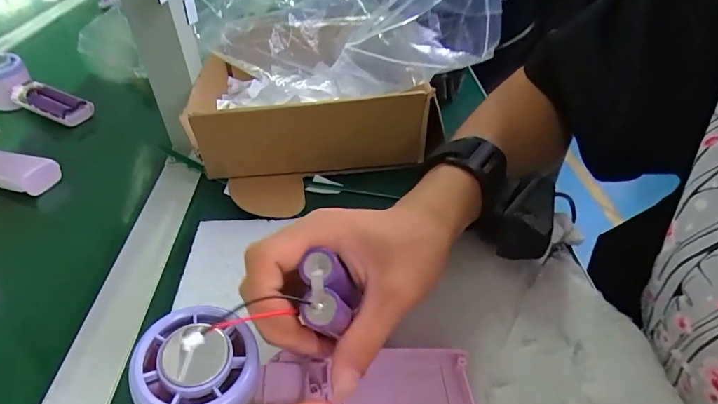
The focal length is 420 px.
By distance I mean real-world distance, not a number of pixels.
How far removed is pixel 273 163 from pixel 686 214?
284 millimetres

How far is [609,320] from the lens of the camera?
0.263 metres

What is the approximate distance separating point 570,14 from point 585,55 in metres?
0.372

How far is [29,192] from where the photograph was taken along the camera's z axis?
367 mm

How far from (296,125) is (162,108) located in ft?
0.489

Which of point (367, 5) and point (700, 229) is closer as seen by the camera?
point (700, 229)

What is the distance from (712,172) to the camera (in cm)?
21.5

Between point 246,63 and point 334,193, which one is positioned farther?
point 246,63

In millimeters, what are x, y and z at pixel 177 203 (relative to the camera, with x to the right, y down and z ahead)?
(-163, 1, 362)

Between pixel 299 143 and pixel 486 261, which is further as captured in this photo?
pixel 299 143

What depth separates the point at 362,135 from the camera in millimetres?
366

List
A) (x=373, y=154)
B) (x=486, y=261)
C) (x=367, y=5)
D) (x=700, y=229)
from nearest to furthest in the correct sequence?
(x=700, y=229)
(x=486, y=261)
(x=373, y=154)
(x=367, y=5)

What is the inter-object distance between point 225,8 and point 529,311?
379 mm

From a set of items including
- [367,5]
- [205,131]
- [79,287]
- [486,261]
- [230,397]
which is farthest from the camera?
[79,287]

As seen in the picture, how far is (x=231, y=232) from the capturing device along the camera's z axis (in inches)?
12.74

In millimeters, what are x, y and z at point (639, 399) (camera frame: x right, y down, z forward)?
(141, 100, 229)

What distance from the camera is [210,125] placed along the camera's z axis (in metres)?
0.334

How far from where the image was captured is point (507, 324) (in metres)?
0.262

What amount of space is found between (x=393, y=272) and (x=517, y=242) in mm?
112

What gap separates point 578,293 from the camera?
0.279 m

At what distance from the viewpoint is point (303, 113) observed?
1.105 feet

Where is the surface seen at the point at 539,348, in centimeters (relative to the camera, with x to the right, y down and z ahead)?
(10.0, 8.2, 24.8)

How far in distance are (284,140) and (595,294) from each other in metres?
0.252
